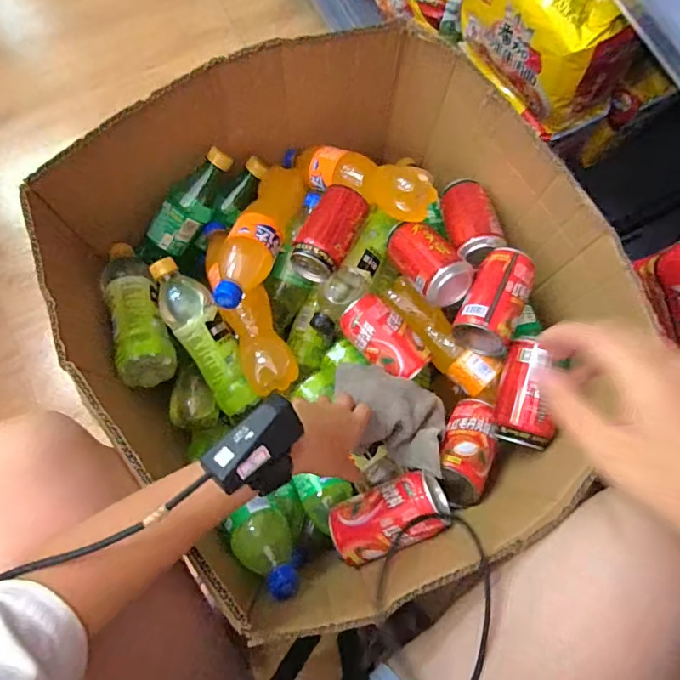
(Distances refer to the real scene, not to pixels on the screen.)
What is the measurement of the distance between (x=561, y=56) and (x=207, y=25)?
0.78 meters

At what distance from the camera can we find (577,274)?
55.6cm

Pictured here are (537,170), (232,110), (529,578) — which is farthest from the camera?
(232,110)

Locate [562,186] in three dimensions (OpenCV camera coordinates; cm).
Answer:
(24.1, -16.6, 51.2)

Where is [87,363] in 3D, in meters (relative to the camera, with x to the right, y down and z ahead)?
(-0.264, 0.024, 0.494)

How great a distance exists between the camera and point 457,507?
50.7 centimetres

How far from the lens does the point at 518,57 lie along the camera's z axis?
57.2cm

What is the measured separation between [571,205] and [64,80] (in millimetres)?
992

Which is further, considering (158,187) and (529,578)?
(158,187)

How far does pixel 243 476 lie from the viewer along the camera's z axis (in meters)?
0.31

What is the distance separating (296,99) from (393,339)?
0.34 meters

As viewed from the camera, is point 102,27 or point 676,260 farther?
point 102,27

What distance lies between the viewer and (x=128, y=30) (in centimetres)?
96.6

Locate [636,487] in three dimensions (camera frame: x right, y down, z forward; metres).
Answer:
(0.141, 0.070, 0.224)

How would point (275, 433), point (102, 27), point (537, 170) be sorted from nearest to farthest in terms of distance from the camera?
point (275, 433) < point (537, 170) < point (102, 27)

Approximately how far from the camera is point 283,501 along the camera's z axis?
0.56 meters

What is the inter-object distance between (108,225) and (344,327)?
315mm

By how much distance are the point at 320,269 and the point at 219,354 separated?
0.16 meters

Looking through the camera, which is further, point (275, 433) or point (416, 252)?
point (416, 252)

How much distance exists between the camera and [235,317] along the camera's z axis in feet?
1.92

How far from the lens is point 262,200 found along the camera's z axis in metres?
0.62

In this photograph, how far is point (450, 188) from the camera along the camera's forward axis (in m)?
0.63

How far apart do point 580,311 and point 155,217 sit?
54.5 cm
